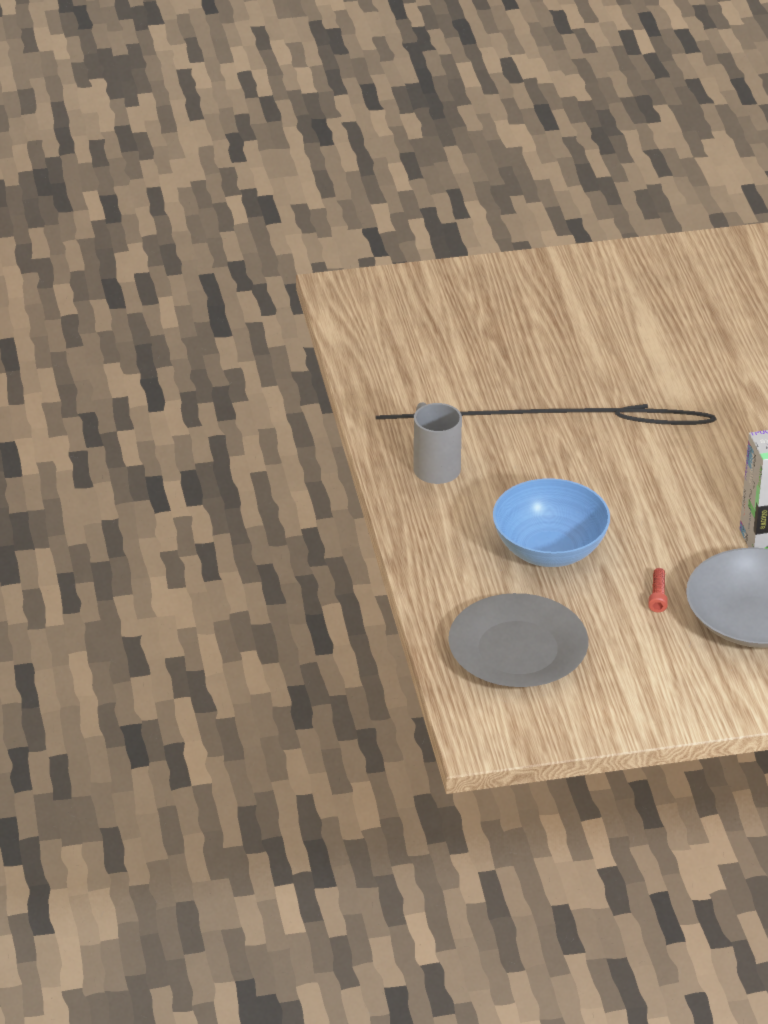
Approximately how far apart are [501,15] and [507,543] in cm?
270.2

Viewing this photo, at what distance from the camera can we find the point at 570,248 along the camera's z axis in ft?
15.176

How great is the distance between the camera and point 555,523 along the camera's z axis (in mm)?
4116

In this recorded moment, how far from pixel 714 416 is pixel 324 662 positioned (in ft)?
3.034

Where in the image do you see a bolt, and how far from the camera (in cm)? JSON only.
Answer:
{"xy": [658, 591], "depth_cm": 399.2}

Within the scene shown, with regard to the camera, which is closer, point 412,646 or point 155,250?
point 412,646

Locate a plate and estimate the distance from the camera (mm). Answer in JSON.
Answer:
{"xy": [518, 640], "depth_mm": 3941}

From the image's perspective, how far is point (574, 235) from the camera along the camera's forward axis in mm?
5863

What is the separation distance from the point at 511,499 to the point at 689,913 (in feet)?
2.583

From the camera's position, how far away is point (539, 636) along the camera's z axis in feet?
12.950

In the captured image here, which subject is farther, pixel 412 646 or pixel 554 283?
pixel 554 283

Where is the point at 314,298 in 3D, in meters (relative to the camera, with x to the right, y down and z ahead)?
(-0.102, -0.315, 4.526)

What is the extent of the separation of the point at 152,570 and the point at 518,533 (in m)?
1.159

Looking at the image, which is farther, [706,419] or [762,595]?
[706,419]

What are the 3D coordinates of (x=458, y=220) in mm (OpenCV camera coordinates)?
(143, -560, 5902)

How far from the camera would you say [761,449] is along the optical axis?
3.985 meters

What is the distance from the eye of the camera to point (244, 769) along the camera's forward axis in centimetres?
474.5

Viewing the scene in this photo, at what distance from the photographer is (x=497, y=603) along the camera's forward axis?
3.980 m

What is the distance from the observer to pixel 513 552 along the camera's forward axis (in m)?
4.034
